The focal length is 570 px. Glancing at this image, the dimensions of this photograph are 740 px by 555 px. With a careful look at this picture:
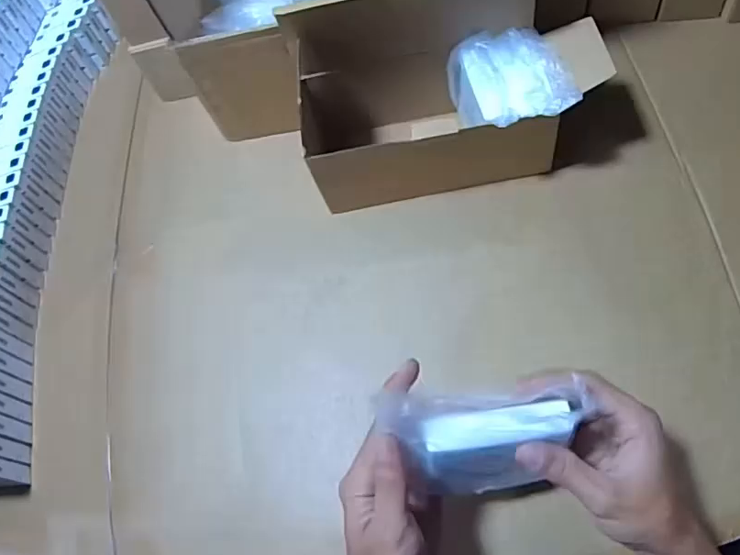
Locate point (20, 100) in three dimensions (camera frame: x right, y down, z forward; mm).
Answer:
(-450, -210, 591)

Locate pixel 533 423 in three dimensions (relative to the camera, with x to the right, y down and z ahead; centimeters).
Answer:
(8.7, 8.0, 29.0)

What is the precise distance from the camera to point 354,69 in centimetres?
49.8

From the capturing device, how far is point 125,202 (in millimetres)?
610

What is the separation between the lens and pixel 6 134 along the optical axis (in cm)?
57.6

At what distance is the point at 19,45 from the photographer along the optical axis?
62.0 centimetres

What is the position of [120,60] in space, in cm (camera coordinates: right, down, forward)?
(-35.6, -29.1, 69.3)

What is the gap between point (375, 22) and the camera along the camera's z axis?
17.83 inches

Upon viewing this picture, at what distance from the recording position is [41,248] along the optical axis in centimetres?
58.4

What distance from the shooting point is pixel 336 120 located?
55.1 cm

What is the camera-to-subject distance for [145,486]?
1.562ft

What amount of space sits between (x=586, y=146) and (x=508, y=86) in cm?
12.8

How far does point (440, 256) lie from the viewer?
19.94 inches
